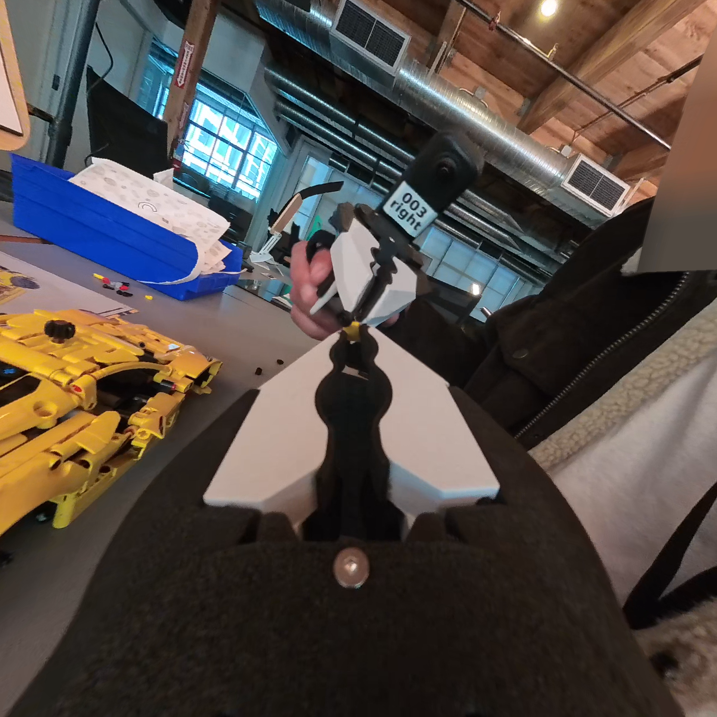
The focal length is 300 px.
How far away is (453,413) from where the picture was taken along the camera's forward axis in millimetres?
86

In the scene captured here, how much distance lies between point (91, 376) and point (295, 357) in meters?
0.364

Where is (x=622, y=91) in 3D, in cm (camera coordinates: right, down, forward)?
(246.4, -249.2, 280.9)

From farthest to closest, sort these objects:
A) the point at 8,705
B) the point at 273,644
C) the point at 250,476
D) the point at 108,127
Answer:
1. the point at 108,127
2. the point at 8,705
3. the point at 250,476
4. the point at 273,644

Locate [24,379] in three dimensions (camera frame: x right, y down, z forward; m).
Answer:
(-0.163, 0.011, 0.147)

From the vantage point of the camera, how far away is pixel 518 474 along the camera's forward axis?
69 mm

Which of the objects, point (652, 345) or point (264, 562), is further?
point (652, 345)

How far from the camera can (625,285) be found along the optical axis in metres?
0.264

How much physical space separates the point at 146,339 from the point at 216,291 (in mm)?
384

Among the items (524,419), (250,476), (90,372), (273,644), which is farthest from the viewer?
(524,419)

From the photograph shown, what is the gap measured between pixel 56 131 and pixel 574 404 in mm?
943

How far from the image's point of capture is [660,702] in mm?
40

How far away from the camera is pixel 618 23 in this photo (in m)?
2.313

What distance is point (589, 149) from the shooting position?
358.5 cm

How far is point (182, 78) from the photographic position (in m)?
3.409

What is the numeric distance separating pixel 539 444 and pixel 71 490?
31.1 cm

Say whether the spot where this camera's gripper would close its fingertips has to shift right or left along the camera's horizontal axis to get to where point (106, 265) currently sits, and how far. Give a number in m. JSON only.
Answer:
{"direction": "left", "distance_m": 0.410}

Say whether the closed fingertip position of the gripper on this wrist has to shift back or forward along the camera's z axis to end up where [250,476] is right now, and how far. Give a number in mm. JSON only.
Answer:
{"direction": "back", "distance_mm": 84}

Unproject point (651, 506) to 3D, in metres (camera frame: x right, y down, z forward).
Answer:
(0.185, 0.094, 0.190)

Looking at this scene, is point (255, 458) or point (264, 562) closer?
point (264, 562)

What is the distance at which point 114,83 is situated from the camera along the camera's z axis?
4043 millimetres

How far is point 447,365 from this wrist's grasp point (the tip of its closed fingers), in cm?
23.8

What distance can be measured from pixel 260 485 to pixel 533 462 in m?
0.064

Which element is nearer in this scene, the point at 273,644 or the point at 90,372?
the point at 273,644

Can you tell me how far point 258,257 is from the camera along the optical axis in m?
1.383

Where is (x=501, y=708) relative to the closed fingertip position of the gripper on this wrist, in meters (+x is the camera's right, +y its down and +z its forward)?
(0.018, 0.058, -0.116)

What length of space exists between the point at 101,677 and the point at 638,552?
0.269 m
